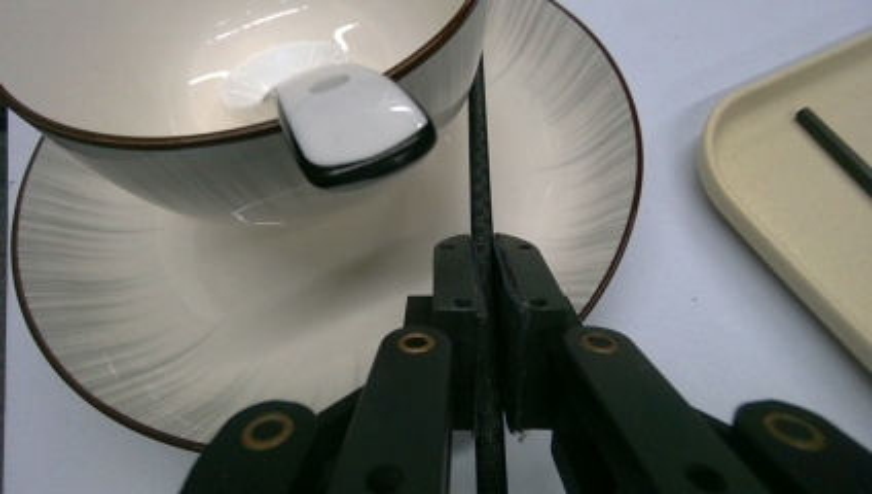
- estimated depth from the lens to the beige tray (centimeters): 14.7
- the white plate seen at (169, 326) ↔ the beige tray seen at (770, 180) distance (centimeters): 19.4
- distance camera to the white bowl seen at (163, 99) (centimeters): 13.3
